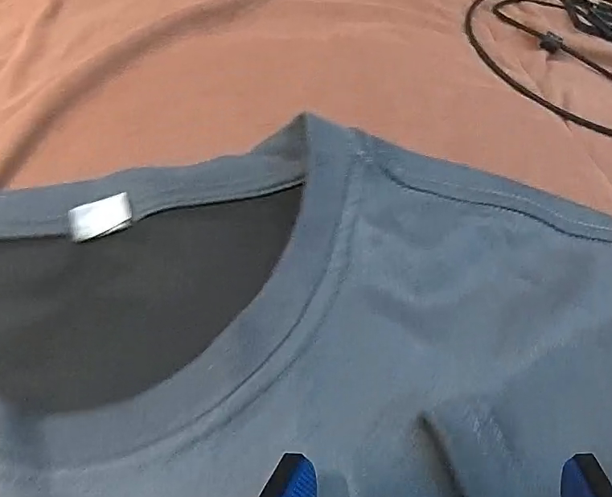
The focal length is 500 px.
quick q: the surface at (396, 98) under 10 cm from the cam? No
So how far away from us is the grey-blue T-shirt at (511, 355) in this picture? A rough figure will do. 15 cm
Which of the surface at (126, 198) and the orange blanket at (190, 41) is at the front, depth-wise? The surface at (126, 198)
What's the distance to the surface at (131, 69) from the camera position? A rough figure will do. 24 cm
